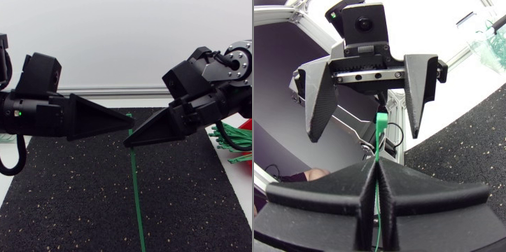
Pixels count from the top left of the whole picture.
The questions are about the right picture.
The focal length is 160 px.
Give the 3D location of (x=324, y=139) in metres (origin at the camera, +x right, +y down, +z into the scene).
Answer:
(-0.573, 0.145, 1.573)

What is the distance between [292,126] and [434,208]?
1.570 m

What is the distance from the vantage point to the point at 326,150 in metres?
1.530

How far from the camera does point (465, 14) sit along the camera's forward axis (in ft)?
1.753

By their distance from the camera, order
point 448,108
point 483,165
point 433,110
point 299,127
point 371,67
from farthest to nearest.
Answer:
point 299,127, point 433,110, point 448,108, point 483,165, point 371,67

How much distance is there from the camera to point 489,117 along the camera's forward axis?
0.334 metres

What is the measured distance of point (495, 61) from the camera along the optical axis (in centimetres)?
33.6

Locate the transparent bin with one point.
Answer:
(490, 31)

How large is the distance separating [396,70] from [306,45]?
2600 millimetres

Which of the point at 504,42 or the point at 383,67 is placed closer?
the point at 383,67

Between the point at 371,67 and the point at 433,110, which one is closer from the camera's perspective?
the point at 371,67

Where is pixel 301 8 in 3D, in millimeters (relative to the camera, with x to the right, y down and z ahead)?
(-388, -569, 550)

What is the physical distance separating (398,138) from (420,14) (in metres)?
0.564

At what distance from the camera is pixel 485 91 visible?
0.410 metres

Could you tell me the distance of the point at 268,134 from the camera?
3.725ft

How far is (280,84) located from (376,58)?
1.728 meters

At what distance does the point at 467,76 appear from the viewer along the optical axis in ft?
1.770

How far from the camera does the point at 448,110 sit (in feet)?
1.666
